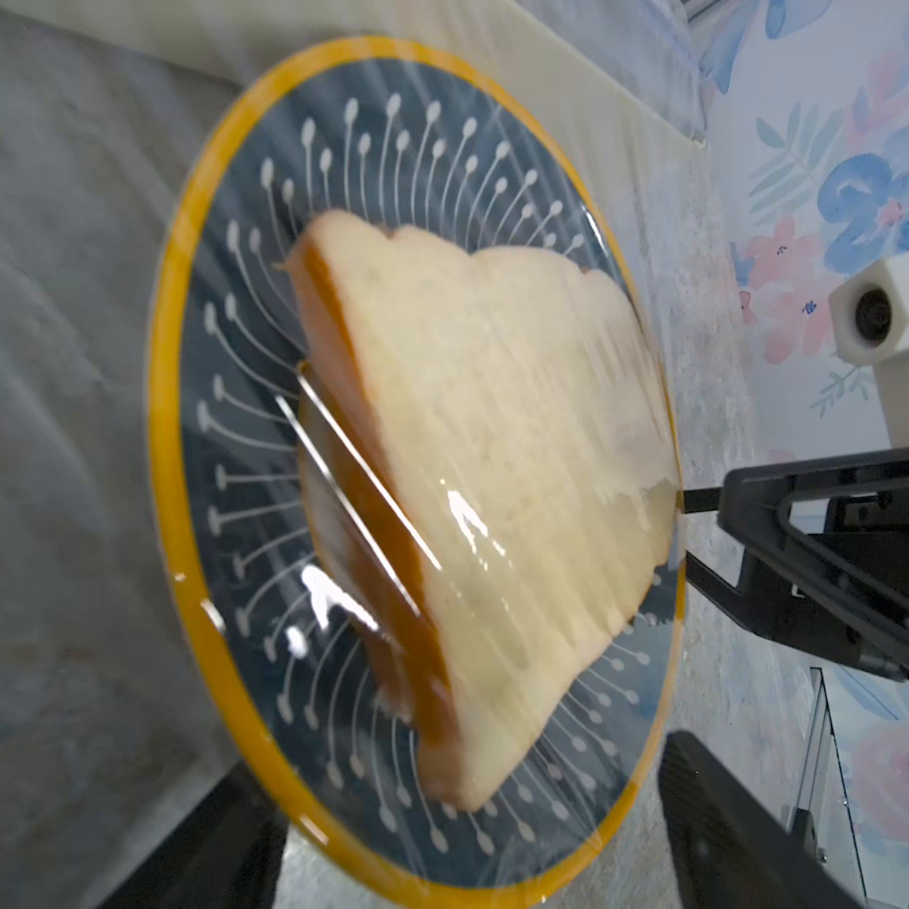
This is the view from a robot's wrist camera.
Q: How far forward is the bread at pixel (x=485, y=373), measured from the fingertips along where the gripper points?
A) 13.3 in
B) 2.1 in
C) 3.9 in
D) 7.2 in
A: B
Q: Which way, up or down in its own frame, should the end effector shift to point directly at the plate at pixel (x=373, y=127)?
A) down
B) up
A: B
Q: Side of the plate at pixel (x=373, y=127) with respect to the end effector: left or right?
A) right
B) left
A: B
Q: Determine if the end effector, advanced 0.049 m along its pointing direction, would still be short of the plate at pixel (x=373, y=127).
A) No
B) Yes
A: B
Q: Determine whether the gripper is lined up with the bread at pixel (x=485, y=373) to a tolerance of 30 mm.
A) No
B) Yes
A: A
